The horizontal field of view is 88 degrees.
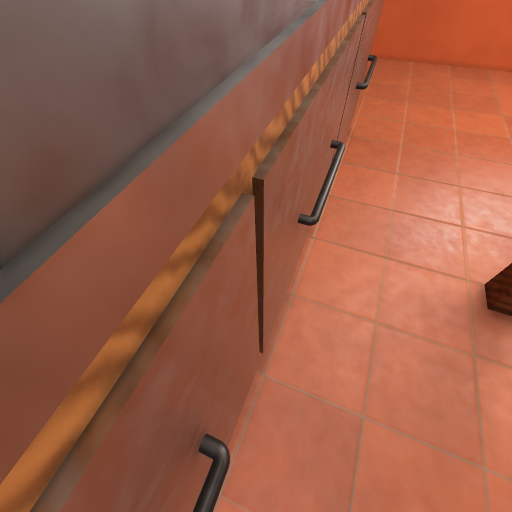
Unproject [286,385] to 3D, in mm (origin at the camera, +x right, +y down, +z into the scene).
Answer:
(101, 430, 880)

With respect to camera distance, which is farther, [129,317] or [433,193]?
[433,193]

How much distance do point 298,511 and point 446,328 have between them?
776 millimetres

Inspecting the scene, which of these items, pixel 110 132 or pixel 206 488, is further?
pixel 206 488

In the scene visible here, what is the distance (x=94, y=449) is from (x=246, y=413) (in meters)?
0.779

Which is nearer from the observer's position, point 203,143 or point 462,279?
point 203,143

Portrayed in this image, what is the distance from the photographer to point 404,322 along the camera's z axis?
1.004 m

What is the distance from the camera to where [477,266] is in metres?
1.151

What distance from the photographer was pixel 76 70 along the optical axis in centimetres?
8.1

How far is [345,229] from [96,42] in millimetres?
1310

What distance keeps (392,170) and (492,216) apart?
1.790 ft

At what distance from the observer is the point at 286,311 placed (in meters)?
1.041

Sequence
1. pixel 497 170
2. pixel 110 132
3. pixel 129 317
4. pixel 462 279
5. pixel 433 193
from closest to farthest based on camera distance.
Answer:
pixel 110 132 → pixel 129 317 → pixel 462 279 → pixel 433 193 → pixel 497 170

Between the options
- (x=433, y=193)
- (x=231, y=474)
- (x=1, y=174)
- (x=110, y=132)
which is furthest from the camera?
(x=433, y=193)

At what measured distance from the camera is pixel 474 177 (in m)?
1.521

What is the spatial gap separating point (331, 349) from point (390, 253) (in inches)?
21.58

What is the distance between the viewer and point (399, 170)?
157.5 centimetres

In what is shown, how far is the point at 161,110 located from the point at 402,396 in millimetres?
1035

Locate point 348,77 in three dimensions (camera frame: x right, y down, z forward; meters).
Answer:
(0.285, -0.550, 0.816)

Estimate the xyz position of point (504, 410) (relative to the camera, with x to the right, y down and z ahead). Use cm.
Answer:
(77.3, 48.1, 82.4)

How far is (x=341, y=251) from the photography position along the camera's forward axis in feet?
3.989

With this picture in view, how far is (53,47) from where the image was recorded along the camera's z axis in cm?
7.4

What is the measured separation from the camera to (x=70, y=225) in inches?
3.48
